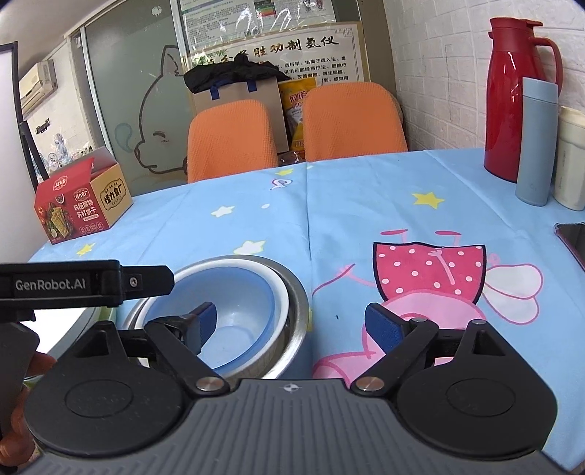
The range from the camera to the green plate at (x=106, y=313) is 8.6 in.
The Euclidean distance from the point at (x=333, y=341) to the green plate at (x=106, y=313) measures 8.6 in.
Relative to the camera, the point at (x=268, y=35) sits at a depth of 42.2 in.
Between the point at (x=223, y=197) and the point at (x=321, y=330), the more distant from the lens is the point at (x=223, y=197).
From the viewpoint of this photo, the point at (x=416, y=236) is 10.8 in away.
